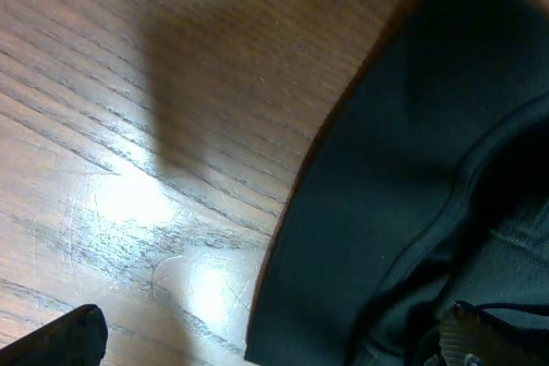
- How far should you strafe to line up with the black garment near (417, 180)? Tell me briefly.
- Just about 6.3 centimeters right.
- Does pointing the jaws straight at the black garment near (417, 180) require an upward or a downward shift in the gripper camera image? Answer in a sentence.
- It has to go up to point at the black garment near (417, 180).
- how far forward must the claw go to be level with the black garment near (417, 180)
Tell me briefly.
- About 6.9 centimeters along the axis.
